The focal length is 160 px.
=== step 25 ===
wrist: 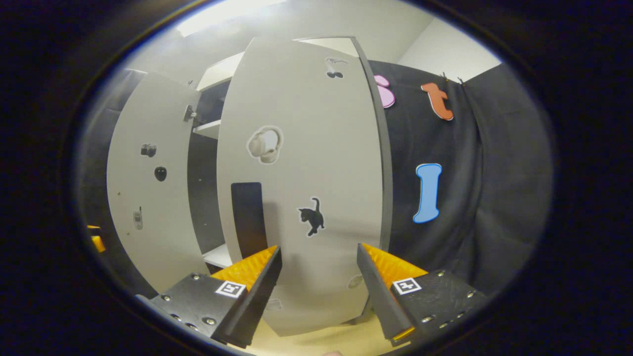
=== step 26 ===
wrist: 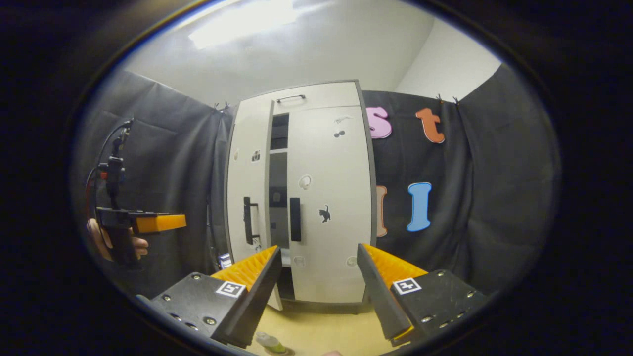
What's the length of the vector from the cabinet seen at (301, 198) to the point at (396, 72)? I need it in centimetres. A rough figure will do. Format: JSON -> {"value_cm": 230}
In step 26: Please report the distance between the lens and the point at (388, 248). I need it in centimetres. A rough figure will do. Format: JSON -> {"value_cm": 75}
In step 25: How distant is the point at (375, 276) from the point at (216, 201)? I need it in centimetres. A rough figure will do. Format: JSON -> {"value_cm": 54}
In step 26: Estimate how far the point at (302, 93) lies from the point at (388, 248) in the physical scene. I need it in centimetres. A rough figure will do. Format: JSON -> {"value_cm": 96}
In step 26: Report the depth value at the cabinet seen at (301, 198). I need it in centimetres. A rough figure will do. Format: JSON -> {"value_cm": 46}
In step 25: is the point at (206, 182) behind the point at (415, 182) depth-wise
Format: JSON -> {"value": false}
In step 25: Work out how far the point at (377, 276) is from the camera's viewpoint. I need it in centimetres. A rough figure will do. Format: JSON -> {"value_cm": 8}
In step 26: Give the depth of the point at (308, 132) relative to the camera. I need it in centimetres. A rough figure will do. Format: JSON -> {"value_cm": 49}
